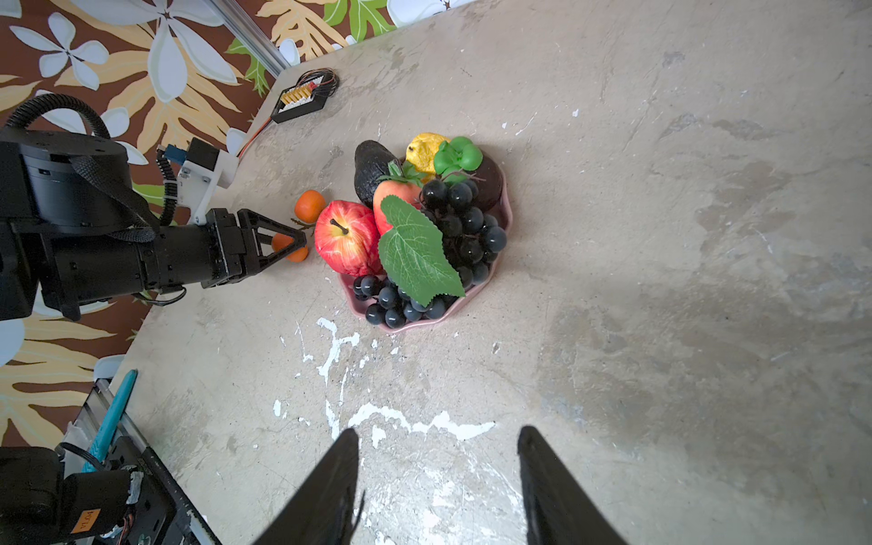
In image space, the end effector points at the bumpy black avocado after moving up.
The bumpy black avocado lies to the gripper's left.
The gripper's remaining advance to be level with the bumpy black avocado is 265 mm.
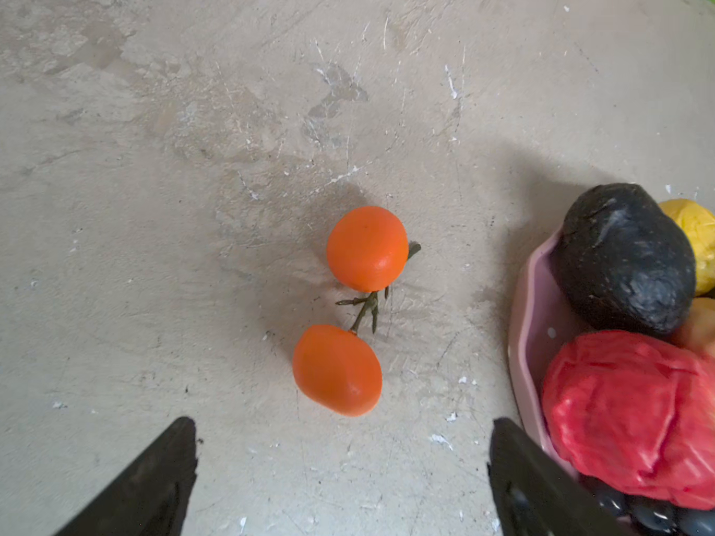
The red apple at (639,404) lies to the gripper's right.
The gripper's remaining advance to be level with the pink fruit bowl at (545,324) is 104 mm.
